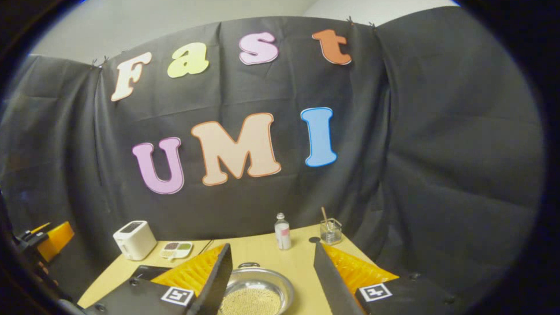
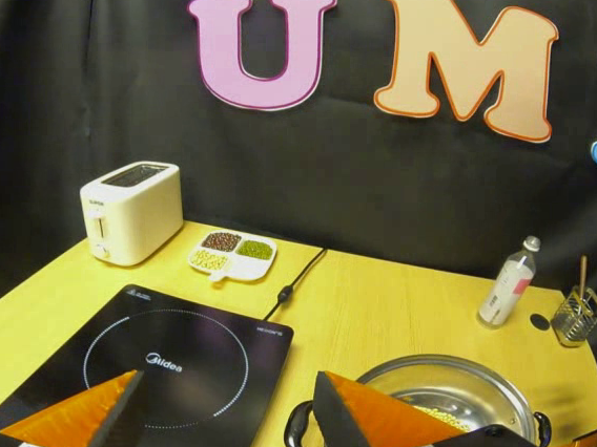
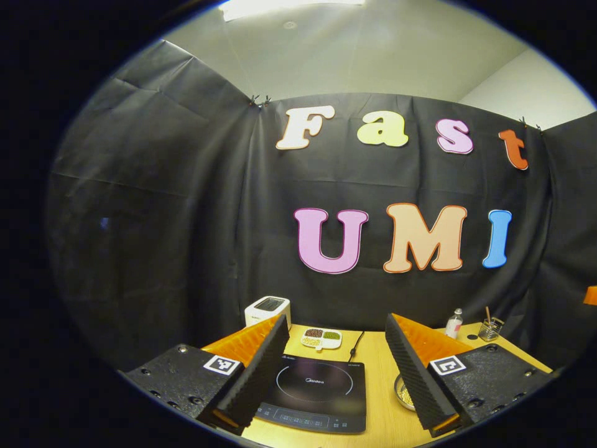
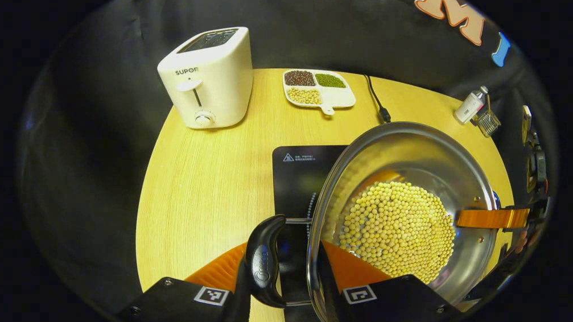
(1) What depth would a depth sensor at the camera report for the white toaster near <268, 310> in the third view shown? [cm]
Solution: 64 cm
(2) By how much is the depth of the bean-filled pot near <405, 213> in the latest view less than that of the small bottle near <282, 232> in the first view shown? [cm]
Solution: 52 cm
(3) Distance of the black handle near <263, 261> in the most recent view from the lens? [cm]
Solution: 10 cm
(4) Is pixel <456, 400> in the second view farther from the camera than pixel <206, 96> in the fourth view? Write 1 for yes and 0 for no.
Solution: 1
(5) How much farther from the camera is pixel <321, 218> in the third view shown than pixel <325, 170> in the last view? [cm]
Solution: 55 cm
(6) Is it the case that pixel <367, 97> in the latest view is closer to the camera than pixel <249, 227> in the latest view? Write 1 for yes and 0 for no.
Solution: 0
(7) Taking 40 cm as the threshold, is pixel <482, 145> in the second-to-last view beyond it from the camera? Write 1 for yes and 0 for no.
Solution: 1
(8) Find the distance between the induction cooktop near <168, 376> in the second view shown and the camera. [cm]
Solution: 31 cm
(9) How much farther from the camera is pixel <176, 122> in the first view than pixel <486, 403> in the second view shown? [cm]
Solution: 46 cm
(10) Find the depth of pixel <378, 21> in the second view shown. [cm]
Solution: 47 cm
